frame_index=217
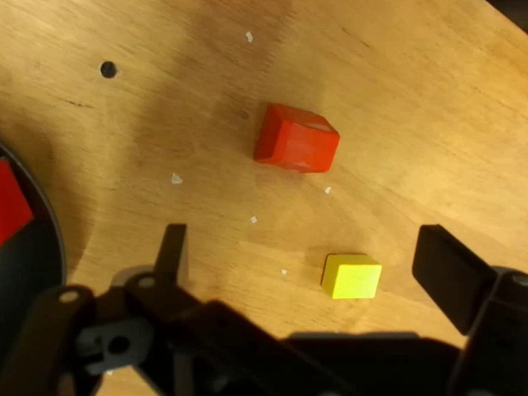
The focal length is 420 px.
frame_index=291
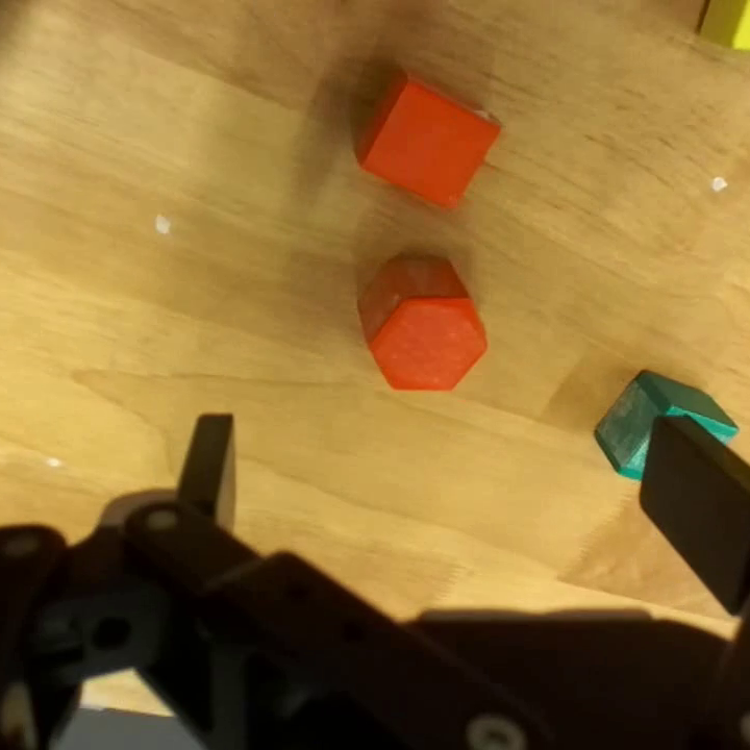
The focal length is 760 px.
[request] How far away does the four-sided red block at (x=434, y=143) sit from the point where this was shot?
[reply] The camera is 21.7 cm from the four-sided red block at (x=434, y=143).
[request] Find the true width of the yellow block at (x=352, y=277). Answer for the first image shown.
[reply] 4.3 cm or so.
